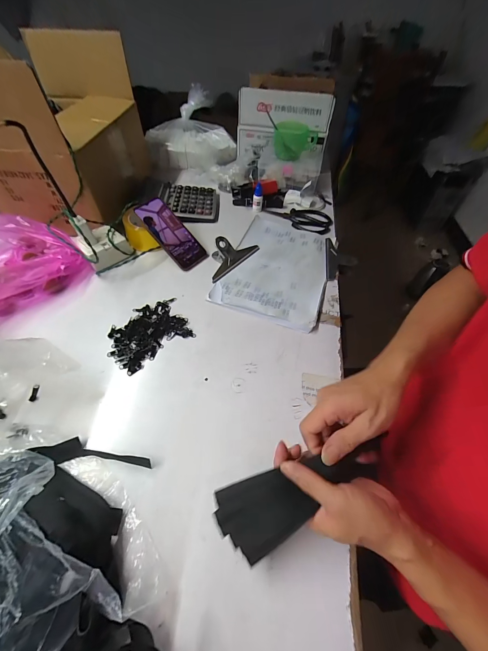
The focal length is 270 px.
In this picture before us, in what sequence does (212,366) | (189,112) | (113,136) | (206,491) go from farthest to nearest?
(189,112)
(113,136)
(212,366)
(206,491)

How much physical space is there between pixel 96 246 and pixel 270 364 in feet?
1.40

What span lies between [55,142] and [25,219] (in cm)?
17.3

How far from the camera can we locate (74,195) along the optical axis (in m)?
0.55

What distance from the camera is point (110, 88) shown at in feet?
2.26

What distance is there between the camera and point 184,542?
30.0 cm

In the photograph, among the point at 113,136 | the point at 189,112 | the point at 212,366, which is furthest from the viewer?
the point at 189,112

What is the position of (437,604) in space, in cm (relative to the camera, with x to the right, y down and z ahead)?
(16.8, 24.3, 23.4)

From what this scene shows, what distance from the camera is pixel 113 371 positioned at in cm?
43.0

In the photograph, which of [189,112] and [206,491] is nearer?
[206,491]

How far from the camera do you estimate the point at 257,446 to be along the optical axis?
369 mm

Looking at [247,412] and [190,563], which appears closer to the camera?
[190,563]

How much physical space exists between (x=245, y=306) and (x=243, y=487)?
0.999 feet

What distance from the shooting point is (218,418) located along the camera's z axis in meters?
0.39

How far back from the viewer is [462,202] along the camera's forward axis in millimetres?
1862

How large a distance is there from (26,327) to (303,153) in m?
0.83

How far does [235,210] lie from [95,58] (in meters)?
0.45

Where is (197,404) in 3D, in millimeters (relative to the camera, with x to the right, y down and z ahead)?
(-69, 117, 399)

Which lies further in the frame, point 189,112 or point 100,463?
point 189,112

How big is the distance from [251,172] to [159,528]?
0.87 meters

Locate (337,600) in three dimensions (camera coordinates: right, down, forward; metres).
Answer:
(0.096, 0.283, 0.277)

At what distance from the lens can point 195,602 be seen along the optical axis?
0.27 meters

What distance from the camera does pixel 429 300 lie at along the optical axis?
1.185 ft
